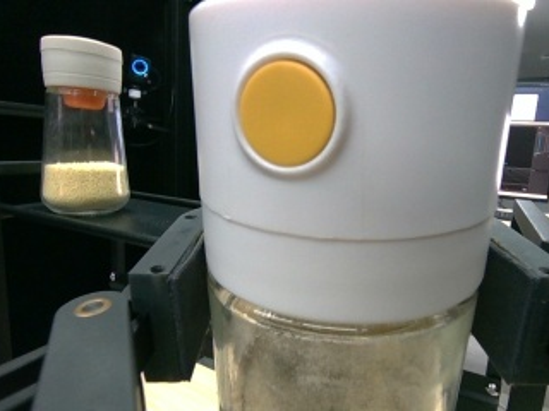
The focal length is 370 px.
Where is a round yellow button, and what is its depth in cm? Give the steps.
Pixel: (287, 110)
Opposite edges: (287, 60), (287, 166)
Size in pixels = 166 - 60 = 106 px
Physical size ≈ 1.4 cm
Depth = focal length · physical size / size in pixels = 370 · 1.4 / 106 = 4.9 cm
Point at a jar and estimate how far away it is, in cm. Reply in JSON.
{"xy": [84, 178], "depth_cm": 27.4}
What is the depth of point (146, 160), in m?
1.34
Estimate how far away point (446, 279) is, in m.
0.06
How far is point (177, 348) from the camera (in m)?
0.07
